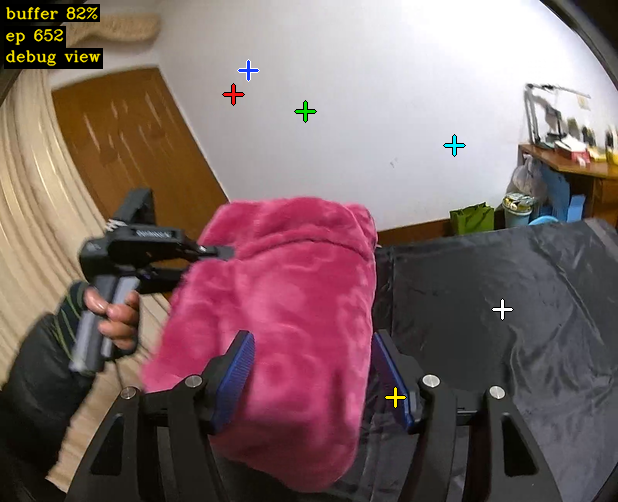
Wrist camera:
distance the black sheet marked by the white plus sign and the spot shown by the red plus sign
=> around 1.537 metres
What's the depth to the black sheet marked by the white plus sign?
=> around 0.245 metres
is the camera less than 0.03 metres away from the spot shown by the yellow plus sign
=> no
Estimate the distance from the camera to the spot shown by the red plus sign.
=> around 1.071 metres
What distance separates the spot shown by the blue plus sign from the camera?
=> around 0.958 metres
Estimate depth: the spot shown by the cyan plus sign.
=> around 1.066 metres
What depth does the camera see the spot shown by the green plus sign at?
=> around 1.123 metres
